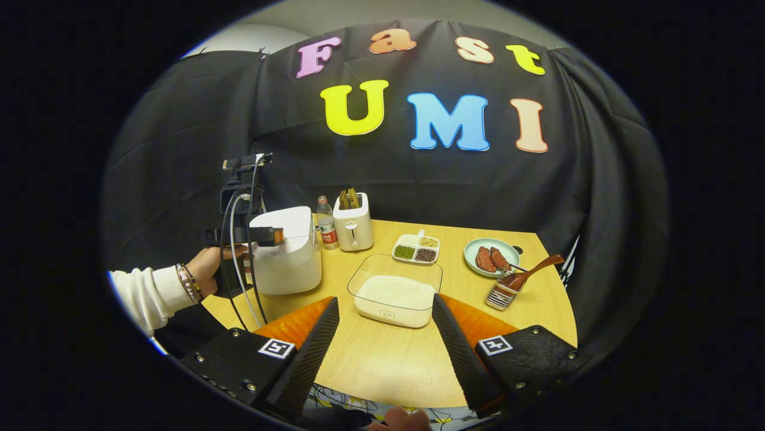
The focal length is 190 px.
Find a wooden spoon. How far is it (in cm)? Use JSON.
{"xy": [514, 280], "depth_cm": 36.0}
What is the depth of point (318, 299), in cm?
46.8
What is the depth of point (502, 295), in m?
0.364
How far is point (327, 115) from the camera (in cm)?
73.7
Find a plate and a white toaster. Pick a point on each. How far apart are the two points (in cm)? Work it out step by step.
Plate: at (490, 243), depth ≈ 62.2 cm
White toaster: at (351, 219), depth ≈ 60.3 cm
Difference in the image plane ≈ 50.1 cm
Depth difference = 62.2 - 60.3 = 1.9 cm
Straight-line distance = √(difference in the image plane² + depth difference²) = √(50.1² + 1.9²) = 50.1 cm
